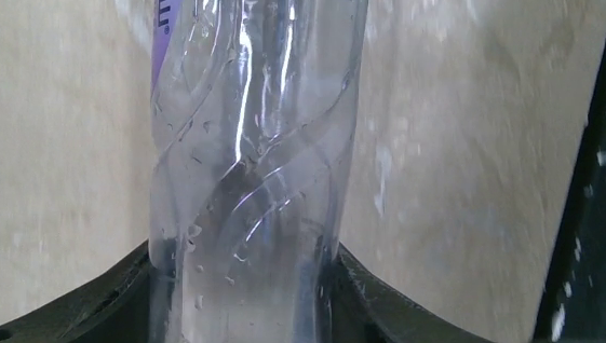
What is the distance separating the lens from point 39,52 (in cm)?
15.1

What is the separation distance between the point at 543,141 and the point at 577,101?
1.8cm

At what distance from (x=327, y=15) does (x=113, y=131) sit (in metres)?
0.083

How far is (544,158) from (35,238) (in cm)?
18.9

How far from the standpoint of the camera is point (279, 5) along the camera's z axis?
146 mm

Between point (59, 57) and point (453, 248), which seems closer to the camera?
point (59, 57)

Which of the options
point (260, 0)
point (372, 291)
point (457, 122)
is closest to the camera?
point (372, 291)

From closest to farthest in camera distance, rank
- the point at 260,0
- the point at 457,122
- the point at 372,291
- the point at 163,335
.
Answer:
the point at 372,291 → the point at 163,335 → the point at 260,0 → the point at 457,122

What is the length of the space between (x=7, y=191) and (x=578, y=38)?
0.211m

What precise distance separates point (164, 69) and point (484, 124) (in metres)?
0.114

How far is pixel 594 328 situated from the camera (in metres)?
0.187

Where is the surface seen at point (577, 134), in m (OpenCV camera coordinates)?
(0.100, -0.014, 0.178)

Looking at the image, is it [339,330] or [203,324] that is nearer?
[339,330]

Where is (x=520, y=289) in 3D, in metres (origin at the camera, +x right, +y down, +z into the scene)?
(0.084, 0.046, 0.186)

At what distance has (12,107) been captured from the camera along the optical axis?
0.153 meters

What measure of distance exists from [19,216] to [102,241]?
0.030 meters

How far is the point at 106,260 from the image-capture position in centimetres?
16.5

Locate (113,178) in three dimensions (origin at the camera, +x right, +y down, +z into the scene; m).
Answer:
(-0.067, 0.003, 0.161)

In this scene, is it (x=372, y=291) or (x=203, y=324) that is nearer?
(x=372, y=291)

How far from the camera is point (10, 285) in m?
0.163

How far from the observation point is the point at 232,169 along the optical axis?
146 millimetres

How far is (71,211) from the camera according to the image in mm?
161

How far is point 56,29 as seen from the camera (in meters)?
0.151
